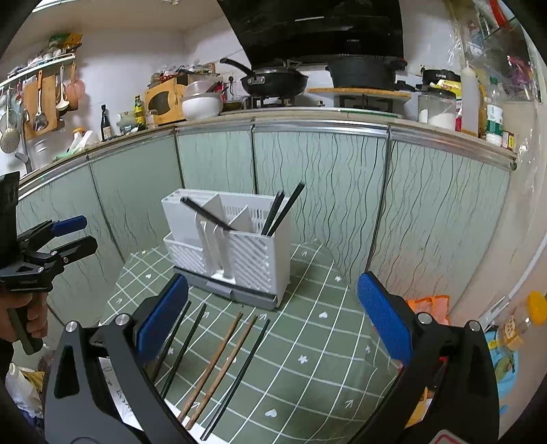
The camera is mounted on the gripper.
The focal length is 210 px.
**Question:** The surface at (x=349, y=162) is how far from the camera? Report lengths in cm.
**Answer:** 57.4cm

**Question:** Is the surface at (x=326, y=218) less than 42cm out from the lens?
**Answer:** No

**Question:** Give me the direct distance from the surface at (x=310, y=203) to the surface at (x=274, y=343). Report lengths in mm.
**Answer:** 493mm

